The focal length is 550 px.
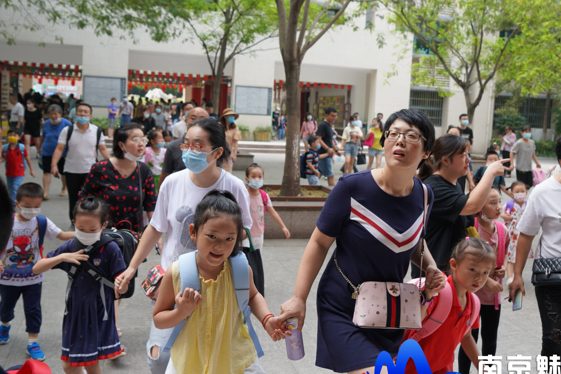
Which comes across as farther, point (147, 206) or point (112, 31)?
point (112, 31)

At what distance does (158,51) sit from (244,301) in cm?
2379

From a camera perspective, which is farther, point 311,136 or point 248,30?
point 248,30

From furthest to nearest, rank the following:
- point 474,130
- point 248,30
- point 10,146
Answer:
point 474,130
point 248,30
point 10,146

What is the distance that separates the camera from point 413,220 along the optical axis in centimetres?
268

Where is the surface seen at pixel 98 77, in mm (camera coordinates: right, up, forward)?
(-7912, 4759, 24149)

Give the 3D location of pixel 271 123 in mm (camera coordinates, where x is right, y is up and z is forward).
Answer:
(-414, 3145, 27283)

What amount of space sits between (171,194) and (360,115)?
1046 inches

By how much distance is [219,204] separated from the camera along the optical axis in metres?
2.70

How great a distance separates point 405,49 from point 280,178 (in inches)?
471

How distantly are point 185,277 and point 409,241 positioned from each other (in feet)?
3.53

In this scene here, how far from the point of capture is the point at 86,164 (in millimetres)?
7789

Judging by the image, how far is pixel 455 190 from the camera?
3.45 m

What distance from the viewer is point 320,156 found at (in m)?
12.8

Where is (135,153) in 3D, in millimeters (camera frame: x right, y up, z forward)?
(-1177, 278, 4539)

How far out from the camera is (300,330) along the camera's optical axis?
2647 millimetres

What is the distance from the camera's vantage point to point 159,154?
8.78 m

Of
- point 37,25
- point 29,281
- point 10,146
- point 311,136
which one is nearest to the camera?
point 29,281

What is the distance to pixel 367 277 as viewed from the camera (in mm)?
2655

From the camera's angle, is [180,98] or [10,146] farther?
[180,98]

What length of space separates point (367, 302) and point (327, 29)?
8.56 m

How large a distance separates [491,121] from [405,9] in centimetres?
1565

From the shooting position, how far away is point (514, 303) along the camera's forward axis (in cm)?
368
